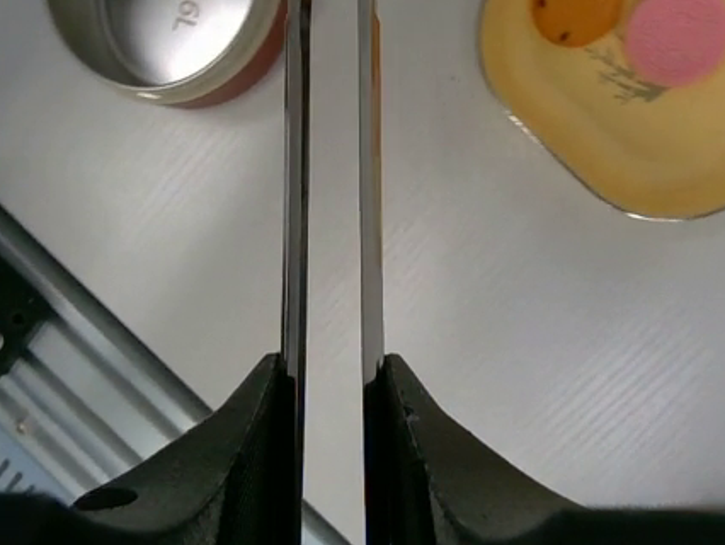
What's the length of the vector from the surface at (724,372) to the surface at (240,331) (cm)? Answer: 24.2 centimeters.
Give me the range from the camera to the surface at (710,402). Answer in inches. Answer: 12.6 inches.
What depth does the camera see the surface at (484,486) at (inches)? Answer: 3.1 inches.
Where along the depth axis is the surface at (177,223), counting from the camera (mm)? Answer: 360 millimeters.
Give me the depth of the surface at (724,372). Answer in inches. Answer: 12.5 inches.
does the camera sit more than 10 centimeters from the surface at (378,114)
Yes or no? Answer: Yes.
